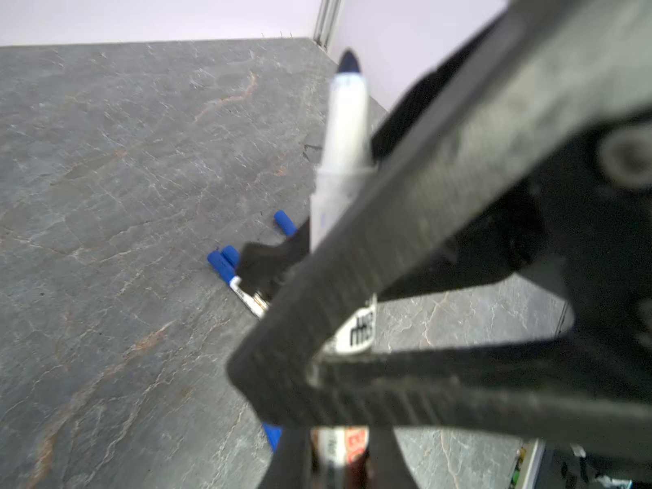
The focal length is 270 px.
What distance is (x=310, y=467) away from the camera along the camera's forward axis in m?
0.06

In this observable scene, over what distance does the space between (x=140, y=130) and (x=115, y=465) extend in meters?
0.32

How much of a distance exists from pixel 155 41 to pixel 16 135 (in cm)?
25.6

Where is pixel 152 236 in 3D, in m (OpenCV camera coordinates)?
(-0.171, -0.007, 0.274)

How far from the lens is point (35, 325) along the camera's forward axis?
0.696 ft

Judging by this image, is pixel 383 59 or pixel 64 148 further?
pixel 383 59

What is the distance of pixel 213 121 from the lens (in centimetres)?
38.5

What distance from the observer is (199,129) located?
0.37m

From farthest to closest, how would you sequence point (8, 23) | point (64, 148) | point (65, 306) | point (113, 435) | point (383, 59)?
1. point (383, 59)
2. point (8, 23)
3. point (64, 148)
4. point (65, 306)
5. point (113, 435)

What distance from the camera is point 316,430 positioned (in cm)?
7.1

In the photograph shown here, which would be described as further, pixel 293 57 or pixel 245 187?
pixel 293 57

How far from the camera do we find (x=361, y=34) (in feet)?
2.01

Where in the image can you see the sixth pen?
(343, 126)

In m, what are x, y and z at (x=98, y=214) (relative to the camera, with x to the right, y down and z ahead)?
(-0.220, -0.027, 0.269)

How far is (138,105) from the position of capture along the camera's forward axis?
0.36 meters

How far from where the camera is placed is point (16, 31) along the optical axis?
1.120 feet

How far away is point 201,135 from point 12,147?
0.18 m

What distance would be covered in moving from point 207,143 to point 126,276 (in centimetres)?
18.8
